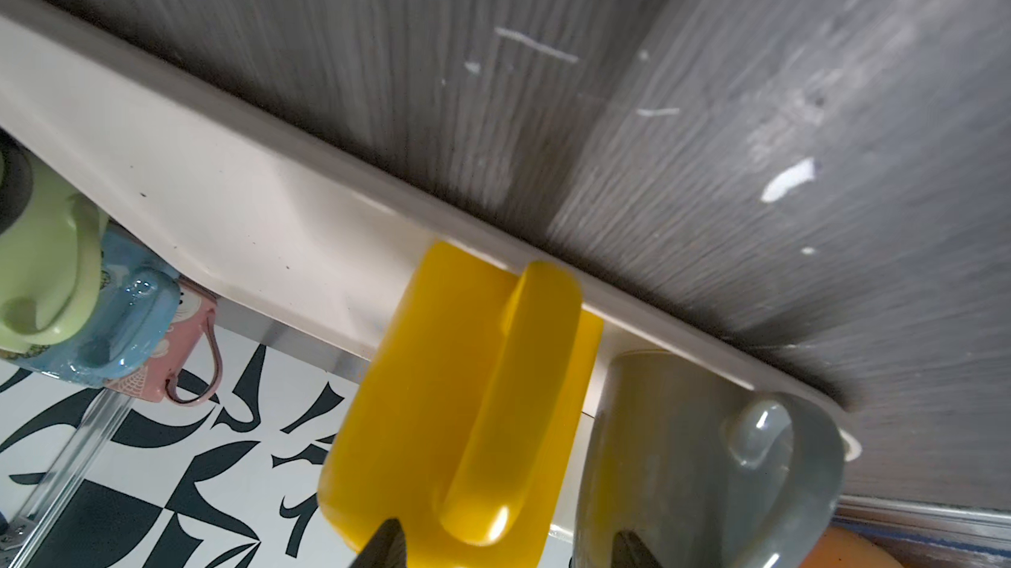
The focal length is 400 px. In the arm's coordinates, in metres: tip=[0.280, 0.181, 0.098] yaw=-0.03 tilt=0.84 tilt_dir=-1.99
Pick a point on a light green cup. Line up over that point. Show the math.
Light green cup: at (29, 278)
Going straight down, the gripper lands at: (611, 242)
Gap right in the picture: about -0.311 m
Gap up in the picture: about -0.118 m
Picture right, in the arm's axes = (cos(yaw), sin(yaw)) = (cos(-0.03), sin(-0.03)) = (1.000, -0.030)
Picture up, in the arm's axes = (-sin(yaw), cos(yaw)) = (0.030, 1.000)
Move = gap right * picture right + gap up * picture up = -0.311 * (1.000, -0.030) + (-0.118) * (0.030, 1.000) = (-0.315, -0.109) m
New position = tip + move = (0.280, 0.181) + (-0.315, -0.109) = (-0.035, 0.072) m
Distance to move = sqrt((-0.315)^2 + (-0.109)^2) = 0.333 m
Lined up before moving (within 0.02 m)? 0.333 >= 0.02, so no
